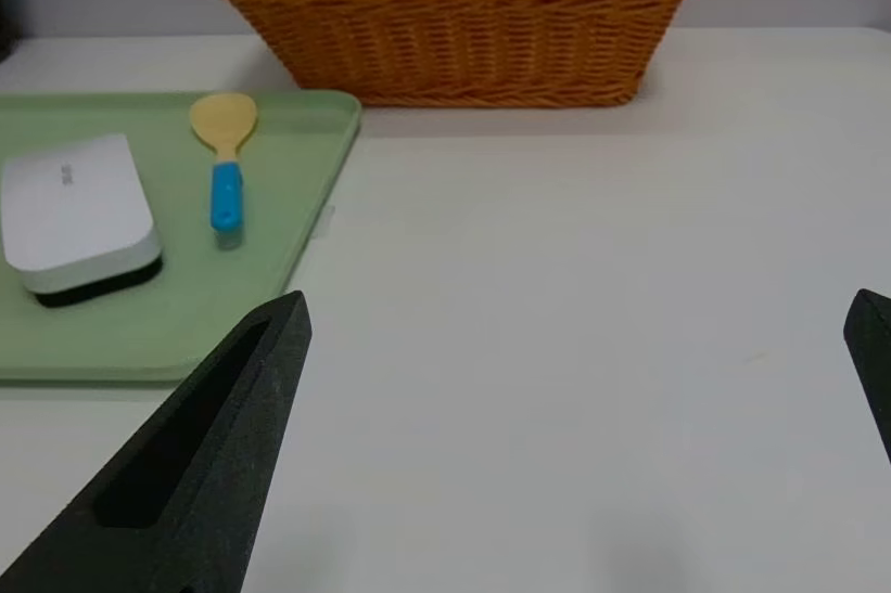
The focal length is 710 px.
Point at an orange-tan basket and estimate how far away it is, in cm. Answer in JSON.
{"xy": [466, 26], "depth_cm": 41.3}
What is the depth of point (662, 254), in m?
0.335
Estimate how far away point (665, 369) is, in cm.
27.6
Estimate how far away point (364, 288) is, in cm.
31.8
